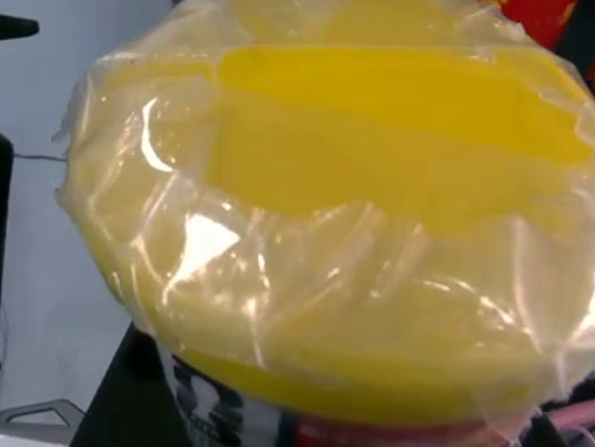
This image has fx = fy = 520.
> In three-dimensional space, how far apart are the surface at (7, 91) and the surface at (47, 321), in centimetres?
It's about 93 centimetres.
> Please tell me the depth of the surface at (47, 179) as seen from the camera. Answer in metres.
1.54 metres.
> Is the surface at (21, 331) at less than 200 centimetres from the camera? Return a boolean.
true
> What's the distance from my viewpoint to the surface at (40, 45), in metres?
Looks like 1.87 metres.
